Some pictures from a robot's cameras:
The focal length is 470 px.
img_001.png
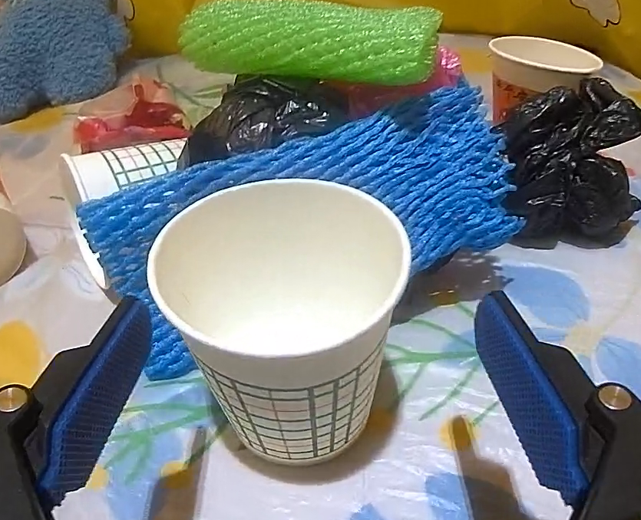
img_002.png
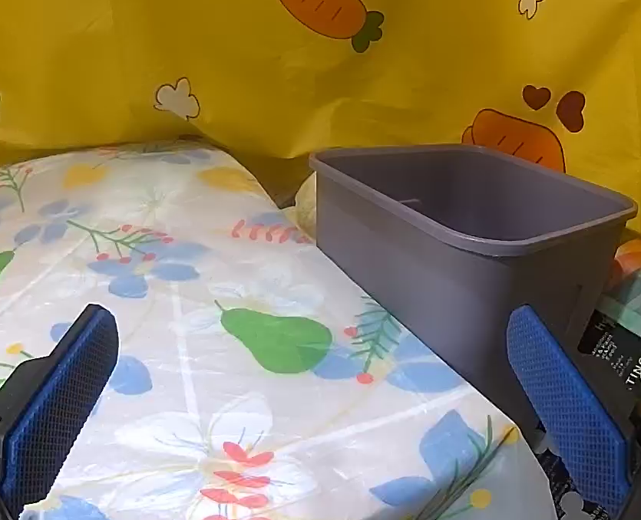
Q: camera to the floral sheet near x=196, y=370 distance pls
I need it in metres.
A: Roughly 0.290 metres
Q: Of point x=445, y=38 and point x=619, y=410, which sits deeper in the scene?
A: Point x=445, y=38
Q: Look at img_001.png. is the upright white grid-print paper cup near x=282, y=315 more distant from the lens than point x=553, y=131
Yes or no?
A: No
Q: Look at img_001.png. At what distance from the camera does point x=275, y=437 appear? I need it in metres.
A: Roughly 0.132 metres
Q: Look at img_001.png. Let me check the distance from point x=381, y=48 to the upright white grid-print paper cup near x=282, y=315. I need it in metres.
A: Roughly 0.104 metres
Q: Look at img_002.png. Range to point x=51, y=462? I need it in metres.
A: Roughly 0.075 metres
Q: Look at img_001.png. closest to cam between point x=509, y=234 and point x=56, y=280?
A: Point x=509, y=234
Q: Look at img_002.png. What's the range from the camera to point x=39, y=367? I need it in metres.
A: Roughly 0.081 metres
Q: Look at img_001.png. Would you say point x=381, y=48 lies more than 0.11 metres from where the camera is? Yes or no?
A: Yes
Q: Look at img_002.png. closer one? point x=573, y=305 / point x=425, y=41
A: Point x=573, y=305
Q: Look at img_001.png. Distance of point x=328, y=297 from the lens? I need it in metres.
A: Roughly 0.147 metres
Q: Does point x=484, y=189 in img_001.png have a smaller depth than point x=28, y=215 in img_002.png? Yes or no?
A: Yes
